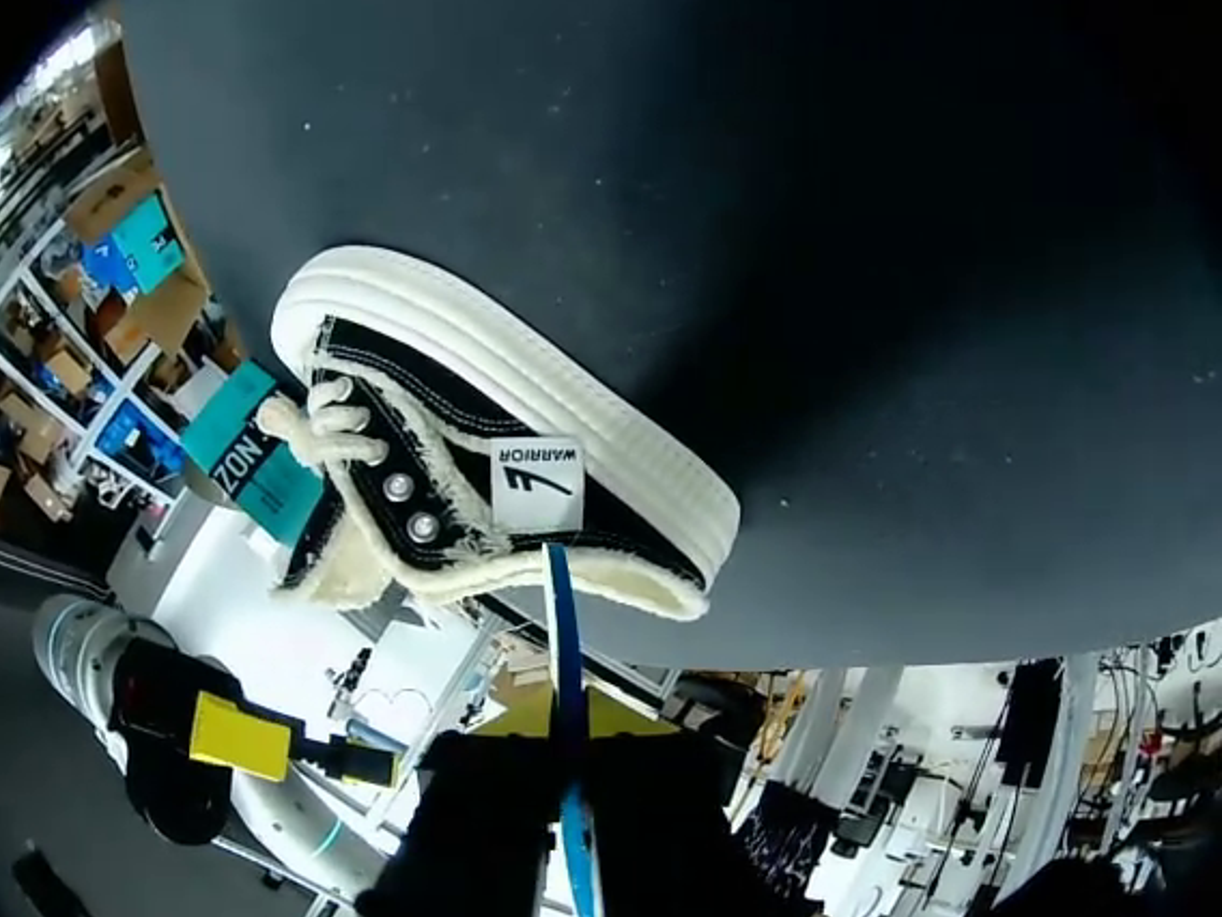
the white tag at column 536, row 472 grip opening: 0.032 m
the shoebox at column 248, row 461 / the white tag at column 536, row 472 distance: 0.445 m
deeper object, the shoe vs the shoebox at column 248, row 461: The shoebox
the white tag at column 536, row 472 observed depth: 0.154 m
